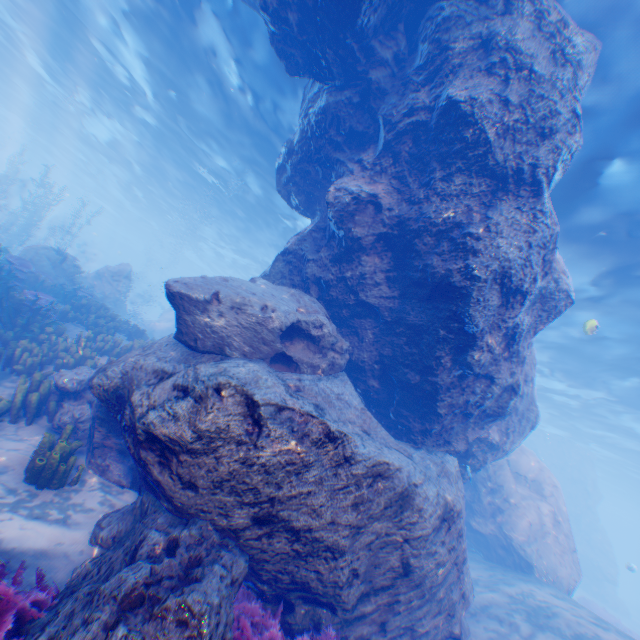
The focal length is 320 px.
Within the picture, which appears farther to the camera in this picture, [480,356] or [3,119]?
[3,119]

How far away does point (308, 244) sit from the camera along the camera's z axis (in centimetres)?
855

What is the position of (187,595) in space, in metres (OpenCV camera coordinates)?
(-1.27, 2.65, 3.07)

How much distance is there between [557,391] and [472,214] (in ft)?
84.0

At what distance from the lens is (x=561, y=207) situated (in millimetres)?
10664

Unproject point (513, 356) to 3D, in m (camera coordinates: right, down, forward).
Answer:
(4.41, 0.83, 7.30)

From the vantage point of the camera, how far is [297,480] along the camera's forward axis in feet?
14.0

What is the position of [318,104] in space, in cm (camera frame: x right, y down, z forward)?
(-4, -520, 772)

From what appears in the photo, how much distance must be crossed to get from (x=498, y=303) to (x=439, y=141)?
3522 mm

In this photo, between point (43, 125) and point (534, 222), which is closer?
point (534, 222)

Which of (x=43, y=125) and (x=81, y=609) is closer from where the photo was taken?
(x=81, y=609)

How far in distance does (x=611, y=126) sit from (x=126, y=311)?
24.3m

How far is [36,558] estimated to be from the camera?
4.05 metres

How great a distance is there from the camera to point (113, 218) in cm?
5878

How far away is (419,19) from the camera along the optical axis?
21.5 ft

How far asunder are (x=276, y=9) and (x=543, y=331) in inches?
760

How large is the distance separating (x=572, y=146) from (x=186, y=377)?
8152 millimetres

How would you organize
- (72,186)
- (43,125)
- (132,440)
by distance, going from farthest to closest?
(72,186) > (43,125) > (132,440)

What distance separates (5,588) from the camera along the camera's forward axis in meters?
3.04

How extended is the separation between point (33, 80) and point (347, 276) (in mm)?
30349

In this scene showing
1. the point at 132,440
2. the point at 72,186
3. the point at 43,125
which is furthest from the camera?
the point at 72,186

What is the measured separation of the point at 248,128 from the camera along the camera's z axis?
1532 centimetres

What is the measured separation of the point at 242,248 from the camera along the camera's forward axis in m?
33.9
